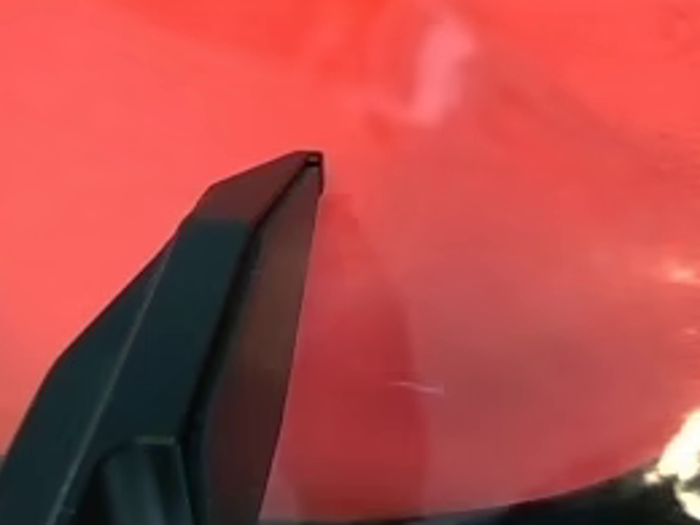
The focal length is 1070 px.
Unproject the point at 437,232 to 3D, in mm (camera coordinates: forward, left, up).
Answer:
(153, -13, 4)

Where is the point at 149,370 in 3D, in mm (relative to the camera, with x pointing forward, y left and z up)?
(91, 16, -8)

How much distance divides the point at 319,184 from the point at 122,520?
0.055 meters

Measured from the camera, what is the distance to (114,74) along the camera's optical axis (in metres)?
0.170

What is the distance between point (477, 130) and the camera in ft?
0.507

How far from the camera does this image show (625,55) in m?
0.152

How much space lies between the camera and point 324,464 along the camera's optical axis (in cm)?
15.1

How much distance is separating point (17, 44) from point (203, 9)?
0.096ft

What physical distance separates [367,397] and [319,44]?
5.4 centimetres

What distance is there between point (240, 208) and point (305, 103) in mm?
53

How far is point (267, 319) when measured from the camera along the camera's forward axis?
0.110 m

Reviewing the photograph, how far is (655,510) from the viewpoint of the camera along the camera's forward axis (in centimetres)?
13.9

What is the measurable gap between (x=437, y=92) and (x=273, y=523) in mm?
65

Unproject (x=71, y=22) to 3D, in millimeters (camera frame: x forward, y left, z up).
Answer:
(173, 43, 38)

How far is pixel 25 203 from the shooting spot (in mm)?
166

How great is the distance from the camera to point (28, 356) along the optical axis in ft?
0.520

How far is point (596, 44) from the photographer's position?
0.153 m
